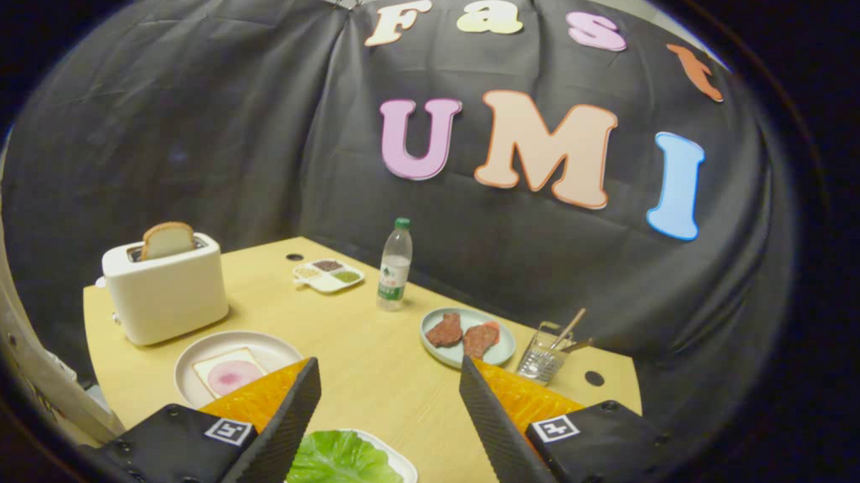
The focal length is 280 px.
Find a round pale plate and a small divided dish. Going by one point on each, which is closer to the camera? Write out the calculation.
Round pale plate: at (187, 374), depth ≈ 28.1 cm
Small divided dish: at (329, 275), depth ≈ 70.9 cm
Compare the depths: 28.1 < 70.9
Answer: round pale plate
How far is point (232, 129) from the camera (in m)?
0.804
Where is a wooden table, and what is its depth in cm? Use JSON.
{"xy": [373, 372], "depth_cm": 42.8}
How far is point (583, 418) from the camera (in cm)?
6.1
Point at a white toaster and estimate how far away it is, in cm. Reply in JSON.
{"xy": [164, 290], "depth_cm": 32.0}
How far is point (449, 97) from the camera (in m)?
0.686
